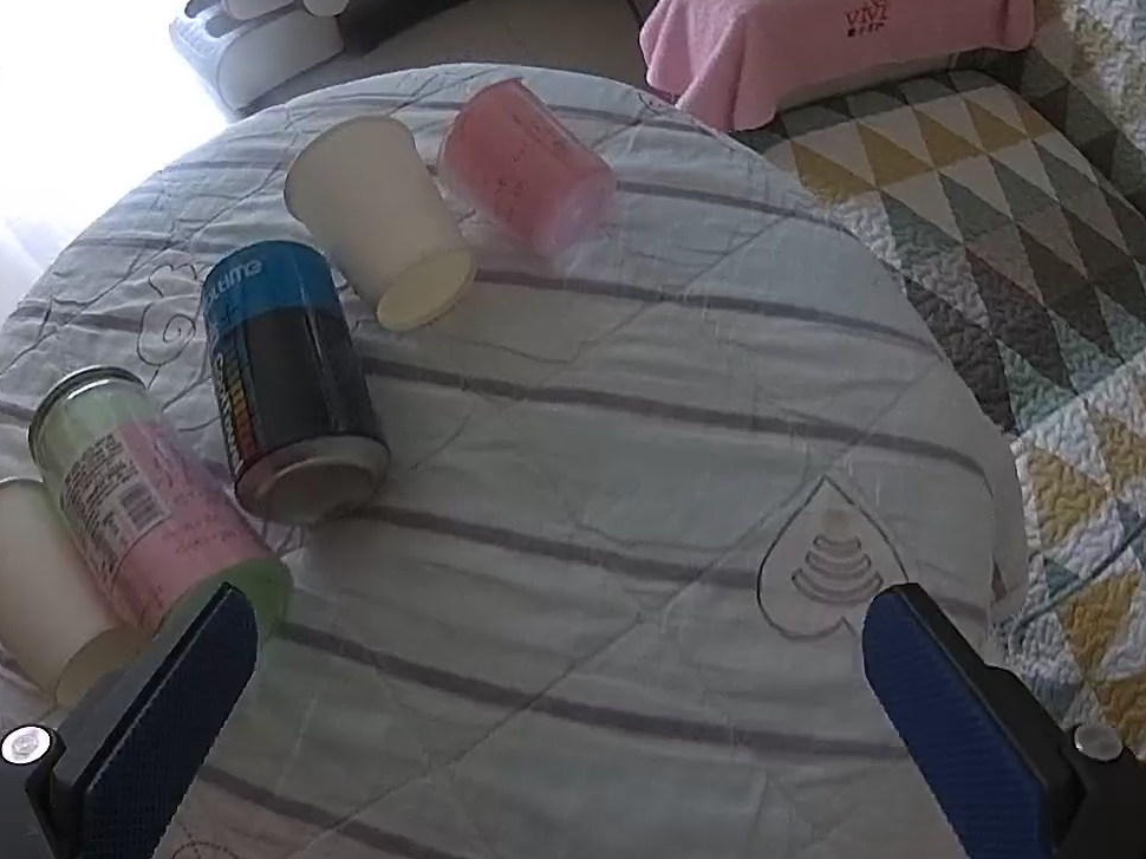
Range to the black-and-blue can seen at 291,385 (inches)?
about 11 inches
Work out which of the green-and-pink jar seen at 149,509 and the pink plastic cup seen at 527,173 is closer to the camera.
the green-and-pink jar
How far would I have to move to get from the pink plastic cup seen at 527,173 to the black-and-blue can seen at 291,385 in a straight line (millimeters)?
about 145 millimeters
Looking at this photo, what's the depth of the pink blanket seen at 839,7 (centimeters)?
about 78 centimeters
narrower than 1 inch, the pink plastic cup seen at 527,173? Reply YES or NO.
NO
